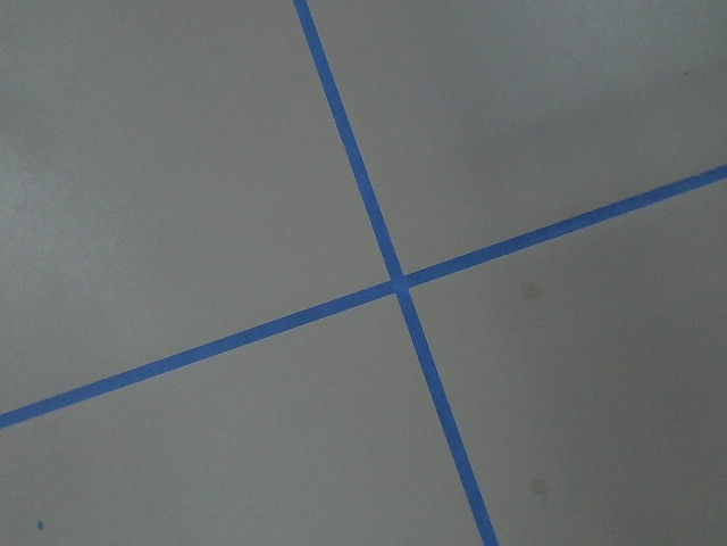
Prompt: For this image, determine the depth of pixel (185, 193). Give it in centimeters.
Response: 40.3cm

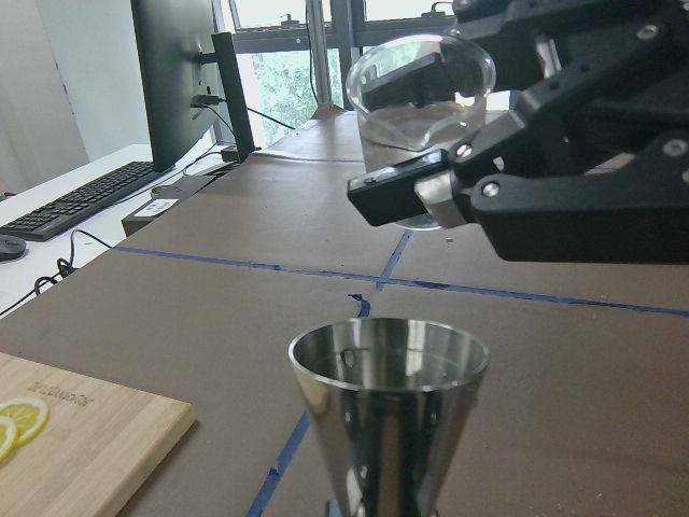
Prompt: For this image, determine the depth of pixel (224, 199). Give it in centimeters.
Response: 83.4cm

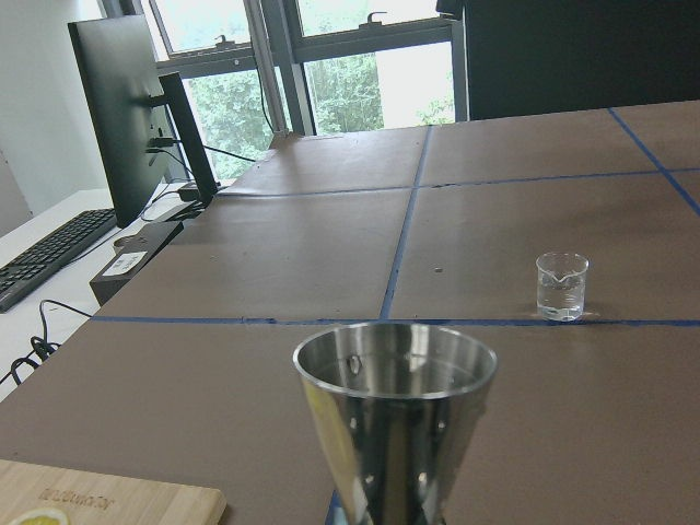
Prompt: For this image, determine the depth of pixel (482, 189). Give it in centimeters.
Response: 85.9cm

